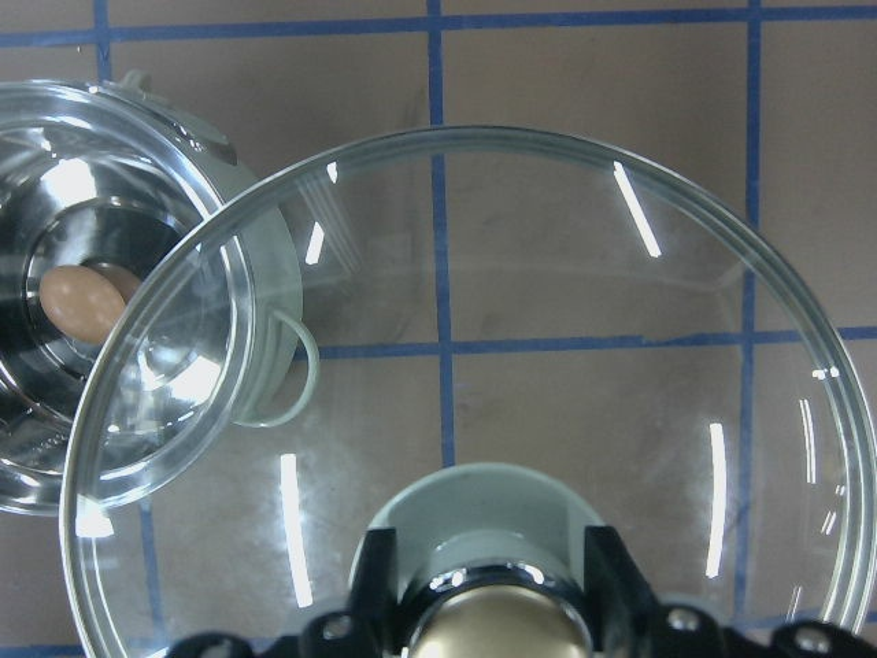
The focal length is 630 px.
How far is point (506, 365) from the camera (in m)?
0.487
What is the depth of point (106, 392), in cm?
18.3
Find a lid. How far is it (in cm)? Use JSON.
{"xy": [525, 298], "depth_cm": 47.7}
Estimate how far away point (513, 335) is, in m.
0.483
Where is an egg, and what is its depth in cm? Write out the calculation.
Location: (84, 305)
Edges: (60, 329), (97, 271)
Span in the image = sqrt((97 - 60)^2 + (329 - 271)^2) = 69 px
True span ≈ 4.4 cm
Distance from the camera = focal length * true span / span in the image = 630 * 4.4 / 69 = 40.2 cm
